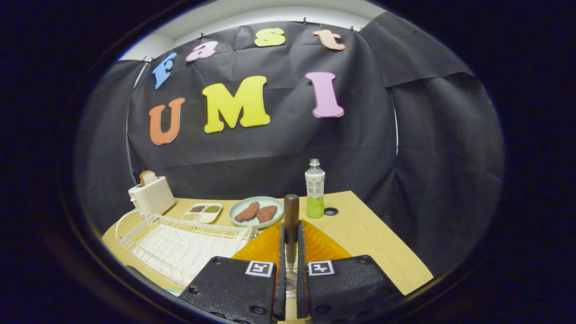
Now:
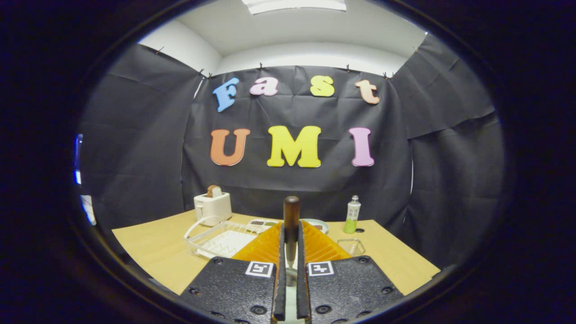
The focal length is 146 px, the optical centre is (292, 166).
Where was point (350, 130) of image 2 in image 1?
[307, 75]
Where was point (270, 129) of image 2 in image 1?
[204, 90]
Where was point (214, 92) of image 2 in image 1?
[153, 72]
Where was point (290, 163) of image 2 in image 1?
[231, 124]
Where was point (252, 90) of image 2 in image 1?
[188, 57]
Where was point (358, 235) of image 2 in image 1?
[329, 219]
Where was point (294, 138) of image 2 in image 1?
[233, 94]
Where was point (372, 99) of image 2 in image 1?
[335, 46]
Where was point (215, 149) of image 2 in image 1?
[153, 128]
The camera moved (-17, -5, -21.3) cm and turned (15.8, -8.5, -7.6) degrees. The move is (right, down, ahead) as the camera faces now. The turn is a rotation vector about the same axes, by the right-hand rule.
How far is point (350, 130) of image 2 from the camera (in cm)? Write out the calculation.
Same point in image 1: (307, 75)
Lens distortion: too large to triangulate
Depth by eye ≈ 91.4 cm
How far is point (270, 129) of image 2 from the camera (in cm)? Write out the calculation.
Same point in image 1: (204, 90)
Lens distortion: too large to triangulate
Depth by eye ≈ 95.3 cm
